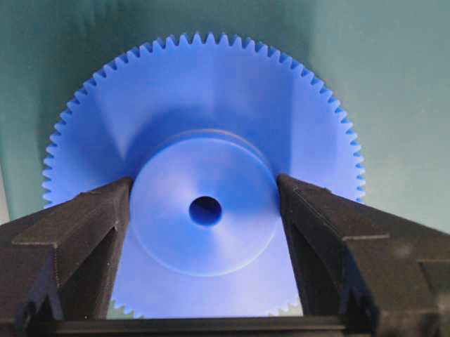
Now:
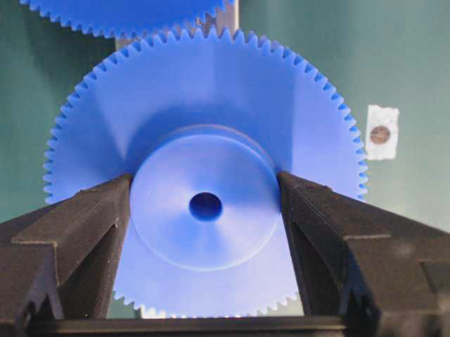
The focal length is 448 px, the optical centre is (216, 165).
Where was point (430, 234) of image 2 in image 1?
on the gripper
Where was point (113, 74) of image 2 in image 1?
moved
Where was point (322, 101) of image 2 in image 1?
moved
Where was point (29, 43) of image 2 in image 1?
out of view
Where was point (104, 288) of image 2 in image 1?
on the gripper
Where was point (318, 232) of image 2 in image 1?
on the gripper
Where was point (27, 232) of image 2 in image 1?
on the gripper
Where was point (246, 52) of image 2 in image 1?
moved
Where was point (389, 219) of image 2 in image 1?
on the gripper
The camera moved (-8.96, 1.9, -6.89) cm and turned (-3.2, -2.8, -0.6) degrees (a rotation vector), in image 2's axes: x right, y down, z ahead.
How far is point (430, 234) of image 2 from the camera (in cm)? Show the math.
Match in image 1: it moves with the camera, so can't triangulate
Depth ~ 9.8 cm
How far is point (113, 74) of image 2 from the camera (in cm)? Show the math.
Match in image 1: it moved, so can't triangulate
Depth ~ 17.2 cm
